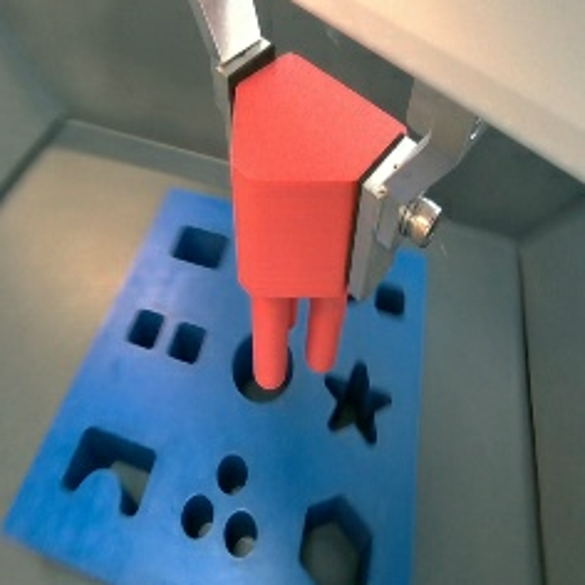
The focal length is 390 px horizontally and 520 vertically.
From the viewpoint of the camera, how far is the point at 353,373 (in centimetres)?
27.8

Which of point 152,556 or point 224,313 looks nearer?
point 152,556

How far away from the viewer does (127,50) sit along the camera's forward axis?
397 millimetres

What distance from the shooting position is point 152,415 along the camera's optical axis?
247 millimetres

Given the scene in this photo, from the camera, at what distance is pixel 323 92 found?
0.13 metres

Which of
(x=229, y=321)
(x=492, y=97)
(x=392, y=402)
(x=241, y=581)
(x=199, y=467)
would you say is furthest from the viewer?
(x=229, y=321)

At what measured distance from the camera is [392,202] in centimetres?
10.6

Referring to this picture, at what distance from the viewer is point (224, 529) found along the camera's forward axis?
0.717 feet

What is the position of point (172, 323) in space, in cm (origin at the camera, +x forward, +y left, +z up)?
(28.0, 8.8, -1.7)

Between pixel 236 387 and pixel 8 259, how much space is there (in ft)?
0.85

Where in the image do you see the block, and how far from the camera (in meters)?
(125,452), 0.256 meters

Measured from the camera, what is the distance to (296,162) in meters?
0.11

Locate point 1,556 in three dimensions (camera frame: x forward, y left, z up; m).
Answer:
(0.250, 0.193, -0.132)

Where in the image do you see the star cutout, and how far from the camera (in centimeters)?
[355, 407], 29.9 centimeters

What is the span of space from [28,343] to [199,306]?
163mm

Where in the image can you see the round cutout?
(246, 370)

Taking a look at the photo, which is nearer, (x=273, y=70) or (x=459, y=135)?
(x=459, y=135)

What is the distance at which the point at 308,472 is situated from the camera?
0.23m

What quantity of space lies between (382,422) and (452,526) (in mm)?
82

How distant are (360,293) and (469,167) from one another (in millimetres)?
297
